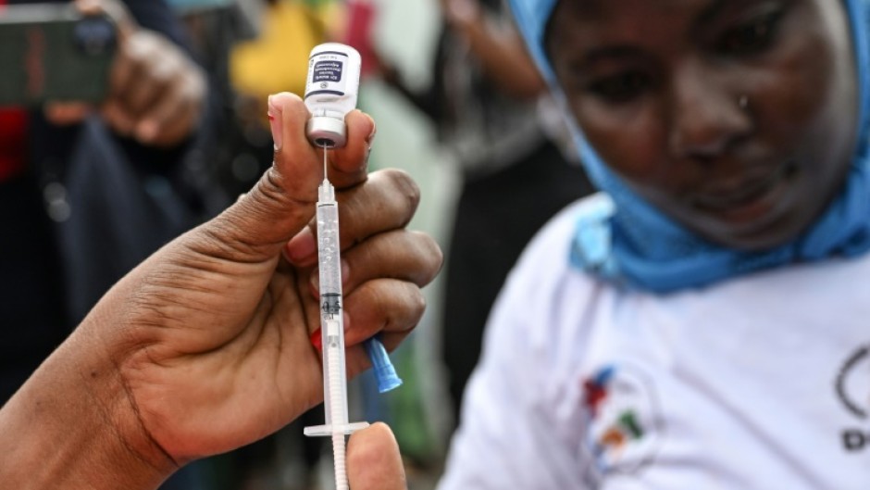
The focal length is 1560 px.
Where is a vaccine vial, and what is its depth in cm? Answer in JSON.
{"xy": [330, 93], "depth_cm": 51.6}
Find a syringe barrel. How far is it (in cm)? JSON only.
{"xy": [332, 314], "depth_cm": 54.2}
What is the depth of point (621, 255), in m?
0.77
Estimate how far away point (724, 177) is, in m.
0.69
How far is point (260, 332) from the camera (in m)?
0.57
